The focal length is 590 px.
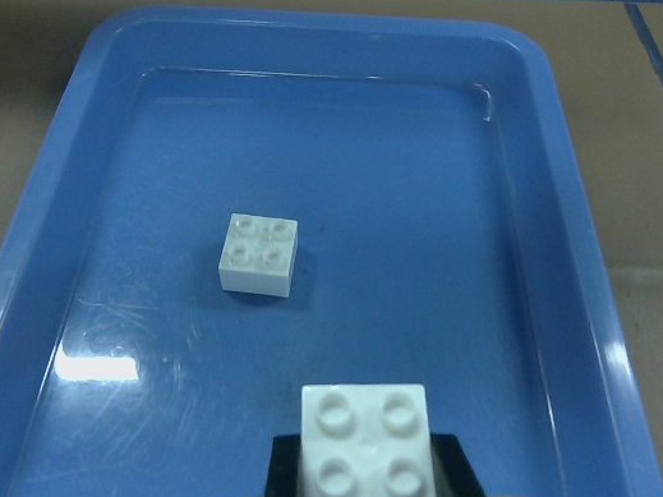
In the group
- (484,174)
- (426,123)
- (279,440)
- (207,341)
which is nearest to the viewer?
(279,440)

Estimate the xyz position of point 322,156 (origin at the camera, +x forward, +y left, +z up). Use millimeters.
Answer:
(336, 5, 52)

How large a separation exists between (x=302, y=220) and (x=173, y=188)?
7.2cm

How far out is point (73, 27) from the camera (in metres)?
0.396

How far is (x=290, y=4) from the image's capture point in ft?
1.385

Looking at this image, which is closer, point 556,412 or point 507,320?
point 556,412

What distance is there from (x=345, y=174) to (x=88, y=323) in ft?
0.501

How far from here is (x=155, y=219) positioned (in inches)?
12.03

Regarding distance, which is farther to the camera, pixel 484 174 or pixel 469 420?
pixel 484 174

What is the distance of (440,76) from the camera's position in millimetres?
373

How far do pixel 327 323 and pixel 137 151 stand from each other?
0.495 feet

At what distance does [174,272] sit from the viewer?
11.31 inches

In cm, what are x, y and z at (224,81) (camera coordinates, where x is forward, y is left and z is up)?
(36.9, 6.7, 10.4)

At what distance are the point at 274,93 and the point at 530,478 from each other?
0.253 meters

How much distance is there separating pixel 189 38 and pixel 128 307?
0.176 metres

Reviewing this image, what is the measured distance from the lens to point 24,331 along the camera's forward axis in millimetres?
251

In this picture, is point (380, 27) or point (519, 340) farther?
point (380, 27)

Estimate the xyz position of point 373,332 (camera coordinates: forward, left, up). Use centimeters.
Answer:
(27.4, -1.9, -3.9)

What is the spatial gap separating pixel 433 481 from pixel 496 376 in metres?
0.130

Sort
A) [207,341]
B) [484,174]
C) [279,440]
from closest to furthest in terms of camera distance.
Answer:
1. [279,440]
2. [207,341]
3. [484,174]

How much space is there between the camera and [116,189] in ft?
1.036

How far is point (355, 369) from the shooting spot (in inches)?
10.35

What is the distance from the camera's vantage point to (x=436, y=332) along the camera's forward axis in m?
0.275
